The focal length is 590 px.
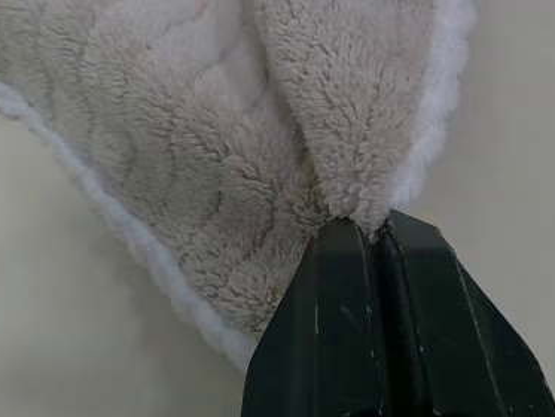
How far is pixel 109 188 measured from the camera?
0.388 ft

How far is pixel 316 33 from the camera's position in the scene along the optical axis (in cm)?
9.5

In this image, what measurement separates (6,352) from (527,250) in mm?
106

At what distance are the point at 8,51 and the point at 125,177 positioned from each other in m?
0.043

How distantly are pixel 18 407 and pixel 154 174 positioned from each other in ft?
0.185

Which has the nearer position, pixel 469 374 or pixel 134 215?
pixel 469 374

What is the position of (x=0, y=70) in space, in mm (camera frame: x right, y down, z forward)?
(-62, -31, 133)

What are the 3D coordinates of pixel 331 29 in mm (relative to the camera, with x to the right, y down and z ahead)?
(9, -30, 95)

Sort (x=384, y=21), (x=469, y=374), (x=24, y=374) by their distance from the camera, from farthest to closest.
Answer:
(x=24, y=374), (x=384, y=21), (x=469, y=374)

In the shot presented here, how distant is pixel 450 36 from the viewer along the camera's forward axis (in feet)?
0.330

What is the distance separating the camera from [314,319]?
67 millimetres

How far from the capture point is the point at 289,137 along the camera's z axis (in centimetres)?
9.7

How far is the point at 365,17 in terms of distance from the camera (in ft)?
0.318

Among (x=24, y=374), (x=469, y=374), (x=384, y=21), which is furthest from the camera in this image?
(x=24, y=374)

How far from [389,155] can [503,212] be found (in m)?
0.025

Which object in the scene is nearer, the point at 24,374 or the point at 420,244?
the point at 420,244

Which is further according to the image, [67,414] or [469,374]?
[67,414]

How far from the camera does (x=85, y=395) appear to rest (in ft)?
0.385

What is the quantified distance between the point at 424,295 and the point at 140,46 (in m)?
0.073

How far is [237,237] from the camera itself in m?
0.102

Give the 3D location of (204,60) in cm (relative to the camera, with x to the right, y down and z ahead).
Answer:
(-1.3, -2.7, 10.7)

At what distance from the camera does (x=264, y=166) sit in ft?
0.318

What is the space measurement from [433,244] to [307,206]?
0.081ft
